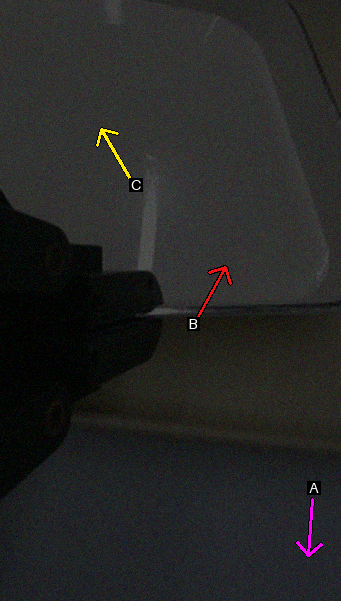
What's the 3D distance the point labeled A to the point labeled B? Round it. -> 8 centimeters
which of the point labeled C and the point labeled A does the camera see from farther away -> the point labeled C
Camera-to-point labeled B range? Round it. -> 12 centimeters
